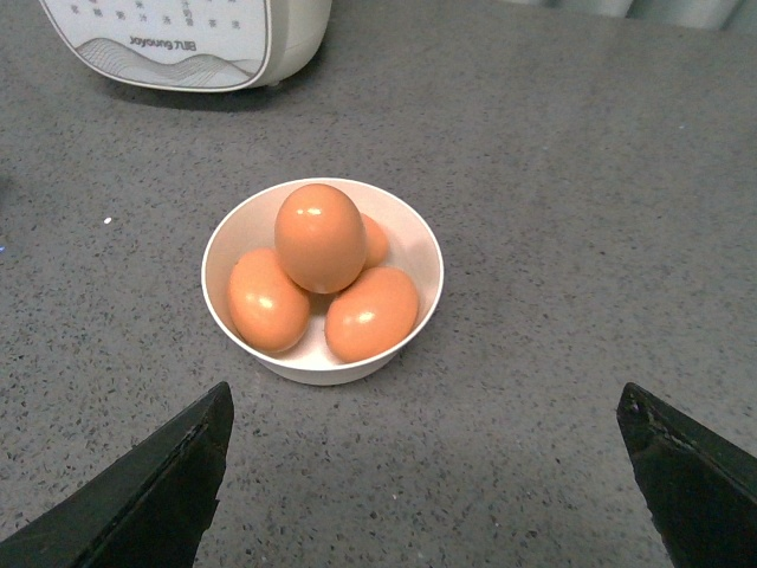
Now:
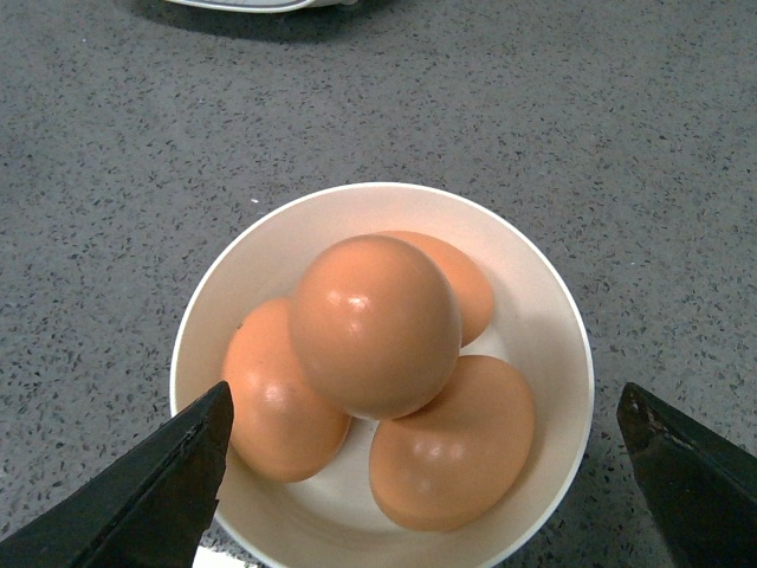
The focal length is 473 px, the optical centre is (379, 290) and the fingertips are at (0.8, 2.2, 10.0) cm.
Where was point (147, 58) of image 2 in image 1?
[128, 126]
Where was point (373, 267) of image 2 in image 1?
[320, 197]
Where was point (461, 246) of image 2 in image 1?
[366, 213]
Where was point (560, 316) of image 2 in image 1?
[425, 241]
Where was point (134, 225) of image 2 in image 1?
[139, 232]
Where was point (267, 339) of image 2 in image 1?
[256, 264]
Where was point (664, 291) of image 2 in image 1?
[494, 239]
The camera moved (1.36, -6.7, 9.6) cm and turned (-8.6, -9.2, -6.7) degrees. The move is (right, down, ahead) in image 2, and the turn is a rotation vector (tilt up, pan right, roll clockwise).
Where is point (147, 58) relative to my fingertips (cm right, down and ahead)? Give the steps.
Match in image 1: (128, 126)
Lens distortion: small
Corrected for the turn = (128, 126) rotated by (8.6, 9.2, 6.7) degrees = (229, 31)
Disparity in x = 229 - 147 = 82 px
Pixels from centre = 229 - 379 = -150 px
Depth = (focal length × move right - pixels from centre × move ahead) / disparity = (473 × 1.36 - (-150) × 9.6) / 82 = (643.28 - (-1440)) / 82 = 2083.28 / 82 = 25.4 cm
Right of the camera ≈ -12.6 cm
Down from the camera ≈ -12.6 cm
Offset = (right, down, depth) - fingertips = (-12.6, -12.6, 25.4) - (0.8, 2.2, 10.0) = (-13.4, -14.8, 15.4) cm
Between the fingers? no
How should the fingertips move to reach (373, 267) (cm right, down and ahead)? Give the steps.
Match in image 1: (320, 197)
Lens distortion: small
Corrected for the turn = (320, 197) rotated by (8.6, 9.2, 6.7) degrees = (411, 119)
Disparity in y = 119 - 267 = -148 px
Pixels from centre = 119 - 290 = -171 px
Depth = (focal length × move down - pixels from centre × move ahead) / disparity = (473 × (-6.7) - (-171) × 9.6) / (-148) = (-3169.1 - (-1641.6)) / (-148) = -1527.5 / (-148) = 10.3 cm
Right of the camera = (x - centre x) × depth / focal length = (373 - 379) × 10.3 / 473 = -0.1 cm
Down from the camera = (y - centre y) × depth / focal length = (267 - 290) × 10.3 / 473 = -0.5 cm
Offset = (right, down, depth) - fingertips = (-0.1, -0.5, 10.3) - (0.8, 2.2, 10.0) = (-0.9, -2.7, 0.3) cm
Between the fingers? no
